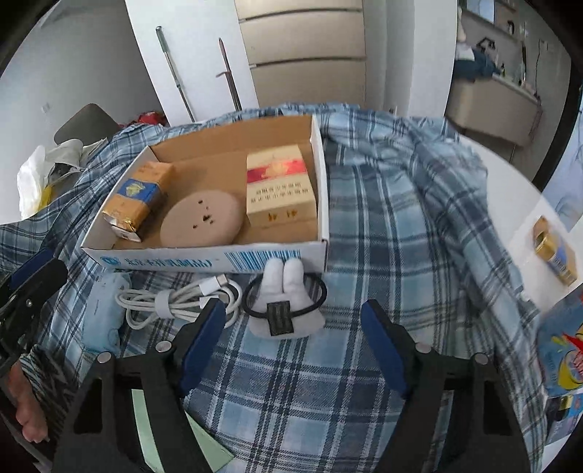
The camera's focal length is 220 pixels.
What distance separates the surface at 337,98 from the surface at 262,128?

87.2 cm

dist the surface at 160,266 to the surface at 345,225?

16.0 cm

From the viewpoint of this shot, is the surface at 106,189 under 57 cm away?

yes

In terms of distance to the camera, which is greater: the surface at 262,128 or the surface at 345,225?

the surface at 262,128

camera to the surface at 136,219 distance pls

18.1 cm

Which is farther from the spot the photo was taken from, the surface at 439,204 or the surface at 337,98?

the surface at 337,98

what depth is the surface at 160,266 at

16.4 cm

